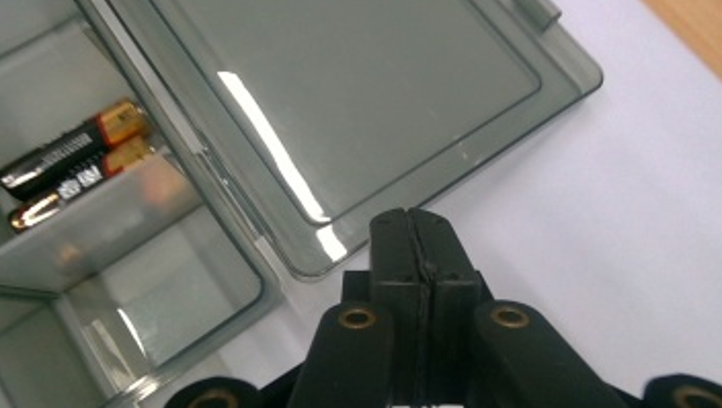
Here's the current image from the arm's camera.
distance camera the batteries near (x=74, y=173)
(Unit: centimeters) Reply in plain English. The camera is separated from the batteries near (x=74, y=173) by 15.1 cm.
Can you tell how far point (x=686, y=261) is from the camera (centimeters)? Reply in plain English. The range from the camera to point (x=686, y=261) is 15.9 cm.
Looking at this photo, would you say point (x=124, y=318) is nearer to the camera than point (x=370, y=359)? Reply YES or NO. NO
i need the depth for point (x=21, y=365)
(Unit: centimeters) Reply in plain English. The camera depth at point (x=21, y=365) is 12.1 cm.
How far from the camera would you say point (x=608, y=232) is (centimeters)? Reply in plain English. Point (x=608, y=232) lies at roughly 16.1 cm from the camera.
How much farther from the camera is point (x=331, y=167) than point (x=52, y=263) (centimeters)? Reply in plain English. The depth of point (x=331, y=167) exceeds that of point (x=52, y=263) by 3.4 cm.
Say how far the batteries near (x=74, y=173) is from point (x=686, y=261). (Unit: centimeters) Reply in plain English. From the batteries near (x=74, y=173) to point (x=686, y=261) it is 21.7 cm.
